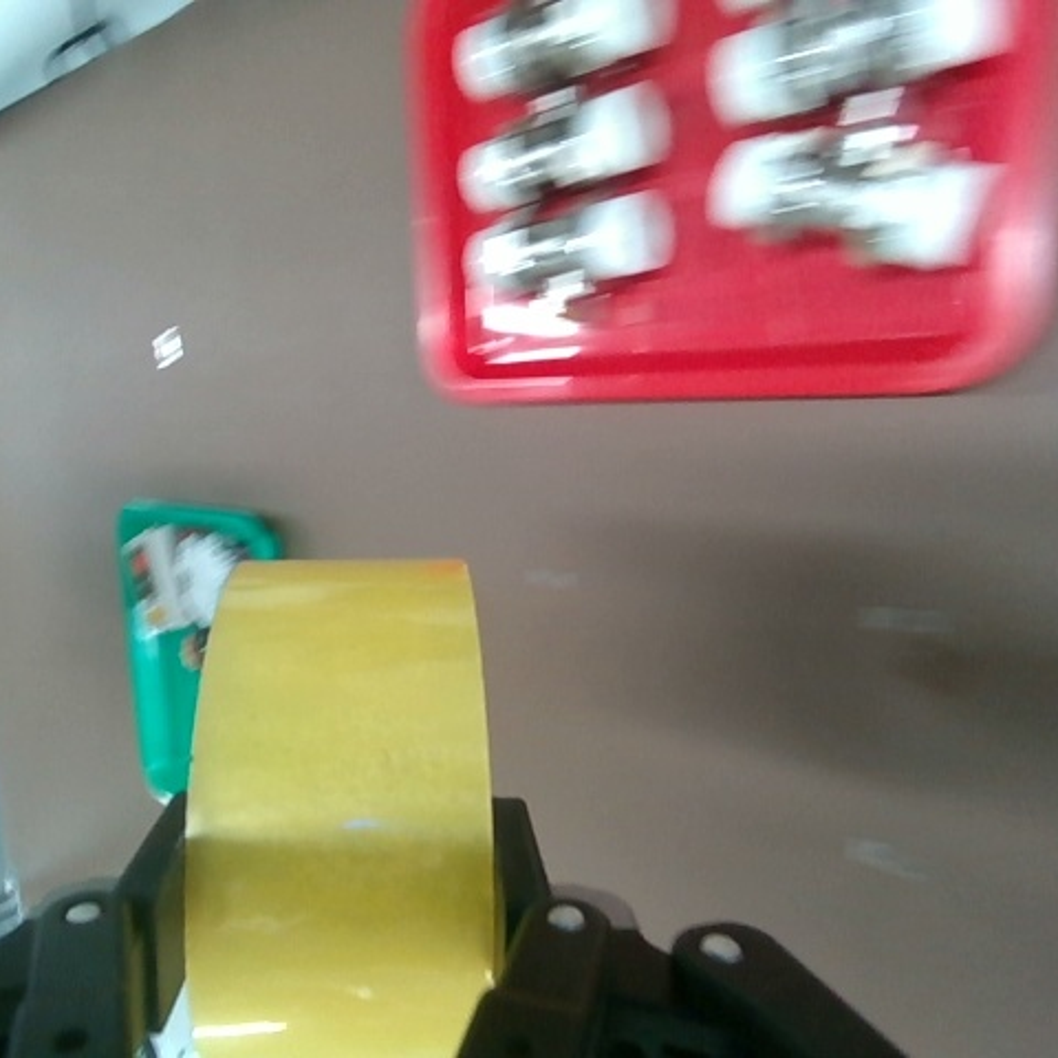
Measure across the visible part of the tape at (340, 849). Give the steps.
Real span ≈ 4.7 cm
Edges: (188, 810), (490, 810)
Span in the image = 490 - 188 = 302 px
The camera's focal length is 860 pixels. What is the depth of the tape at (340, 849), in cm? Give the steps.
Depth = focal length * real span / span in the image = 860 * 4.7 / 302 = 13.4 cm
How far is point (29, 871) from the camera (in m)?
1.39
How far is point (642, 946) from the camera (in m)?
0.12
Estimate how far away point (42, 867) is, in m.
1.34
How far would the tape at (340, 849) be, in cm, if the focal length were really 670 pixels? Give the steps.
Depth = focal length * real span / span in the image = 670 * 4.7 / 302 = 10.4 cm
